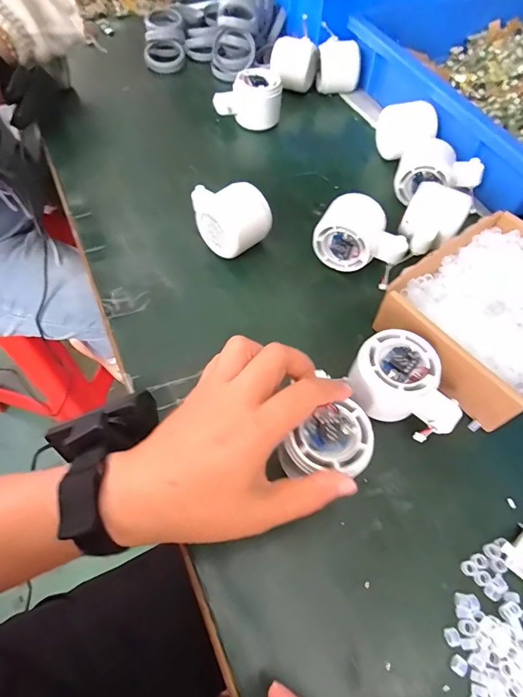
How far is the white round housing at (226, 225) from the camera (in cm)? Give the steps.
Edge pixels: (194, 219), (272, 219)
Physical size: about 7.8 cm
Size in pixels = 272 - 194 = 78 px
Focal length: about 400 px
Distance = focal length * physical size / size in pixels = 400 * 7.8 / 78 = 40.0 cm
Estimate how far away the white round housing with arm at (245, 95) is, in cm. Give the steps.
Edge pixels: (212, 98), (281, 98)
Physical size: about 8.9 cm
Size in pixels = 281 - 212 = 69 px
Distance = focal length * physical size / size in pixels = 400 * 8.9 / 69 = 51.6 cm
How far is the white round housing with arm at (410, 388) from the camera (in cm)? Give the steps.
Edge pixels: (375, 333), (422, 442)
Physical size: about 9.0 cm
Size in pixels = sqrt((422 - 375)^2 + (442 - 333)^2) = 119 px
Distance = focal length * physical size / size in pixels = 400 * 9.0 / 119 = 30.3 cm
